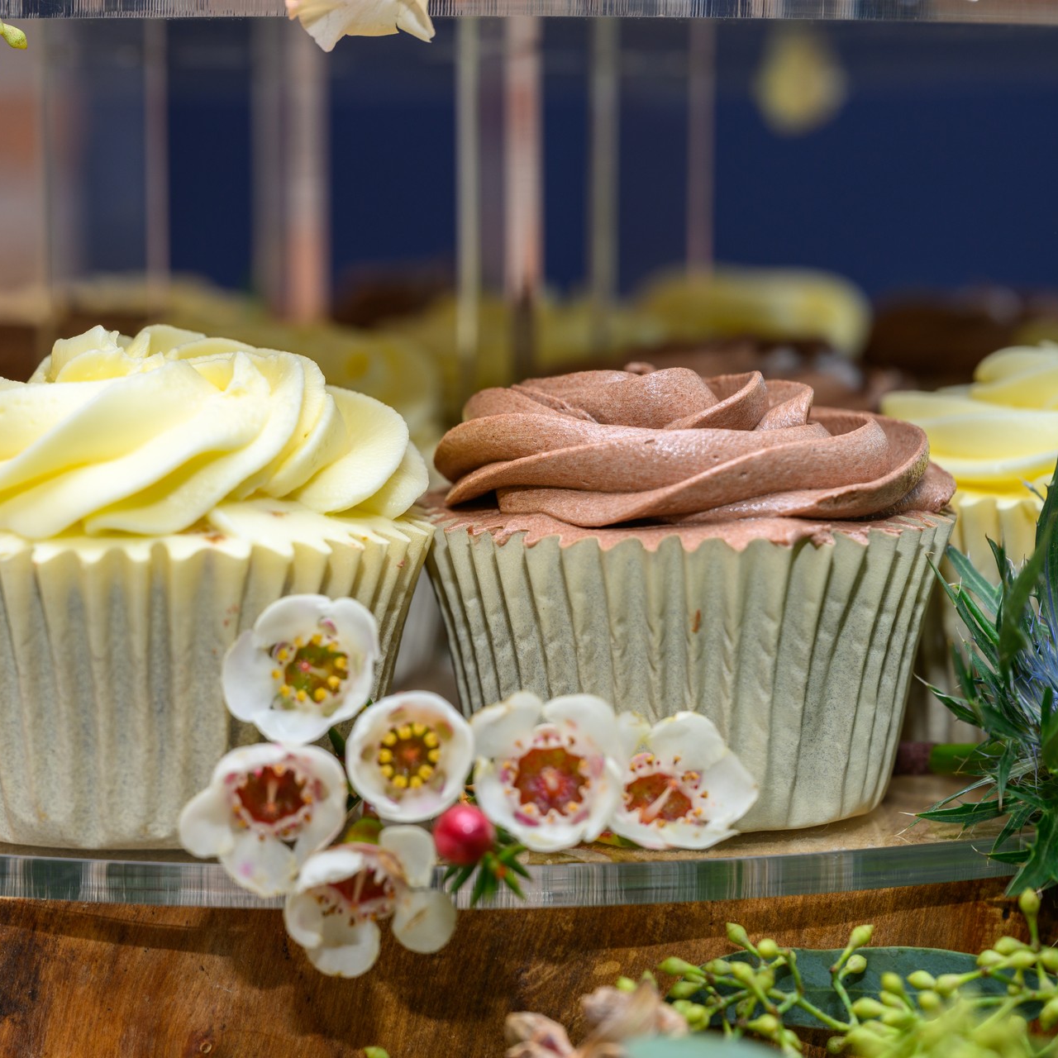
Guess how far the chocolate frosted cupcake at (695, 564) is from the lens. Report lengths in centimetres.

Somewhere near 27 cm.

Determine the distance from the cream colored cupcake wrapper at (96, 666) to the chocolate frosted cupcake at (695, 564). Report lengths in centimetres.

I'd say 8 cm.

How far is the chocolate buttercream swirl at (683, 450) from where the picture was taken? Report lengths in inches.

That's 11 in.

